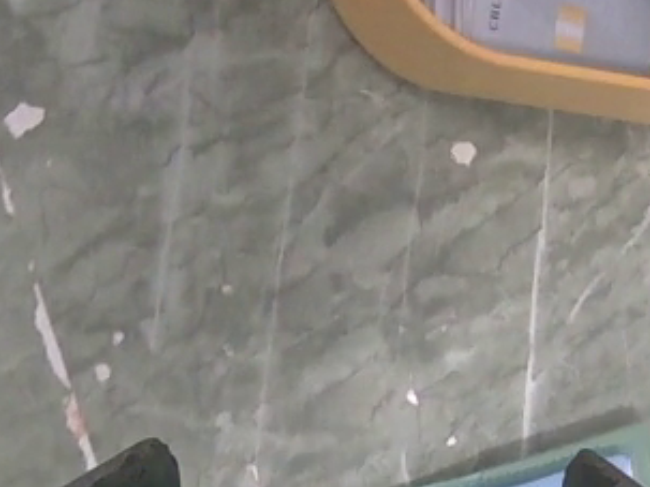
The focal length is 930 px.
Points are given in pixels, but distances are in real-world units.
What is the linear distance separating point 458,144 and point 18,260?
118mm

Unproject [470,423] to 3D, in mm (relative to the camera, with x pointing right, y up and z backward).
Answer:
(41, -51, -255)

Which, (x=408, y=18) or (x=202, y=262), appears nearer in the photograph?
(x=408, y=18)

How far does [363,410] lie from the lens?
245 mm

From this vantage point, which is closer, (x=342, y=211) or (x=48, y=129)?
(x=48, y=129)

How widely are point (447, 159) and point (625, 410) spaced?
95mm

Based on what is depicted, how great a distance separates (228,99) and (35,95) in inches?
1.76

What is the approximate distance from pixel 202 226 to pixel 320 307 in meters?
0.037

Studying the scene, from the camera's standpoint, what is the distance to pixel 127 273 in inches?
8.93

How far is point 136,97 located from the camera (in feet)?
0.754

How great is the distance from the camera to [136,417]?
0.226m

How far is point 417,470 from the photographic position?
0.818 ft

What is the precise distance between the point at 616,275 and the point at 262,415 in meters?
0.115

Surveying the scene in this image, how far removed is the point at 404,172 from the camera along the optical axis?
25.2 centimetres

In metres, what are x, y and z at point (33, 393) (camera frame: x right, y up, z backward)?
(-0.067, -0.035, -0.218)

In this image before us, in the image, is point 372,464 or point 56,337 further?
point 372,464

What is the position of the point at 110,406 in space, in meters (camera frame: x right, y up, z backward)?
(-0.051, -0.039, -0.224)

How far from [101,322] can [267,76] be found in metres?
0.074

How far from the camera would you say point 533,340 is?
0.263 m

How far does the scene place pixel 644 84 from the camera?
8.80 inches

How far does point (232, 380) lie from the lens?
0.767 ft
